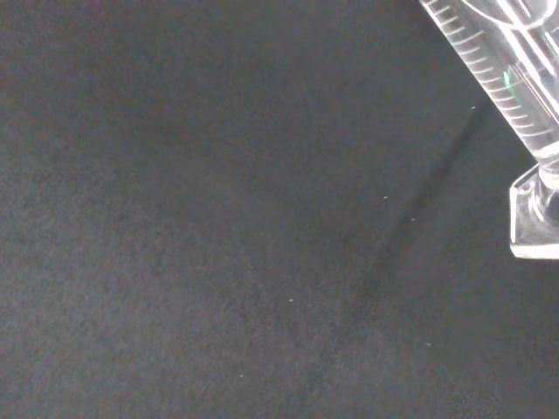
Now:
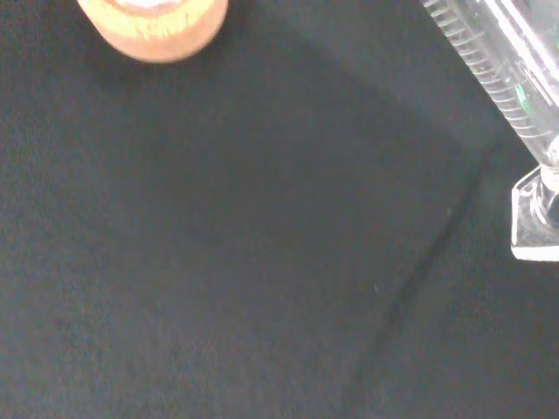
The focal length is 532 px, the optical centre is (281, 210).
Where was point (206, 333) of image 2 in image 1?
[187, 241]
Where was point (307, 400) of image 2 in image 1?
[302, 312]
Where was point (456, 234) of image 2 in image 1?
[473, 125]
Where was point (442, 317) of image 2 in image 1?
[454, 220]
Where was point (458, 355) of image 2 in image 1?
[470, 262]
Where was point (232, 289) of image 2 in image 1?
[216, 192]
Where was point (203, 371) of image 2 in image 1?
[185, 283]
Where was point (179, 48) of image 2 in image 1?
out of view
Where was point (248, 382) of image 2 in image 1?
[236, 295]
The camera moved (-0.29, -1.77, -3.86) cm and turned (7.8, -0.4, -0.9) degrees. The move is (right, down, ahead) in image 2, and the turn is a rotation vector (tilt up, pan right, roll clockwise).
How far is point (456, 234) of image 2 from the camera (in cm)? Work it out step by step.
Same point in image 1: (473, 125)
Lens distortion: small
Corrected for the turn = (473, 125) rotated by (-7.8, 0.4, 0.9) degrees = (476, 201)
Shift in y = 201 - 234 = -33 px
Pixels from centre = 201 - 210 = -9 px
Depth = (focal length * move down - pixels from centre * move ahead) / shift = (532 * (-1.77) - (-9) * (-3.86)) / (-33) = (-941.64 - 34.74) / (-33) = -976.38 / (-33) = 29.6 cm
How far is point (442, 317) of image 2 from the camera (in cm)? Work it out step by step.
Same point in image 1: (454, 220)
Lens distortion: small
Corrected for the turn = (454, 220) rotated by (-7.8, 0.4, 0.9) degrees = (460, 296)
Shift in y = 296 - 317 = -21 px
Pixels from centre = 296 - 210 = 86 px
Depth = (focal length * move down - pixels from centre * move ahead) / shift = (532 * (-1.77) - 86 * (-3.86)) / (-21) = (-941.64 - (-331.96)) / (-21) = -609.68 / (-21) = 29.0 cm
